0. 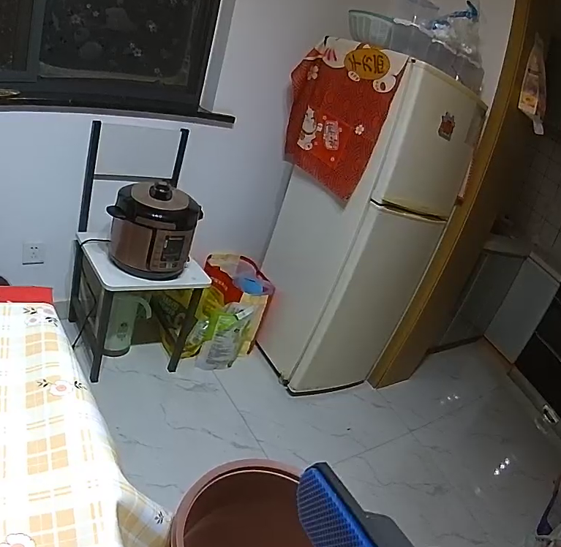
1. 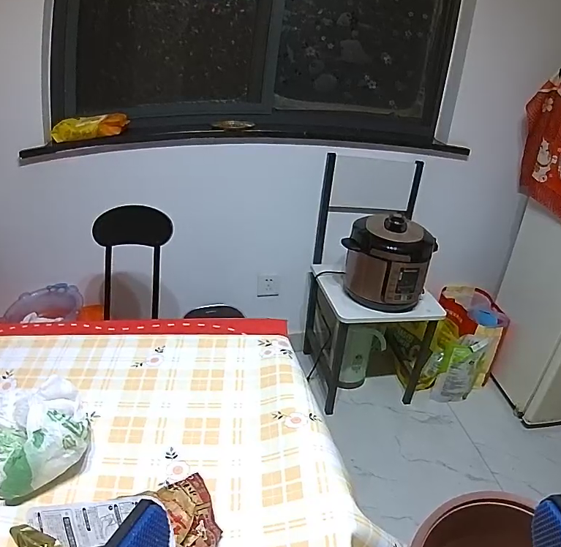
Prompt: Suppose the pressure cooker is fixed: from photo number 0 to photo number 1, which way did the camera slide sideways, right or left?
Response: Left

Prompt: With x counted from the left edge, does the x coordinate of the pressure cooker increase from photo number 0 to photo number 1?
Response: Yes

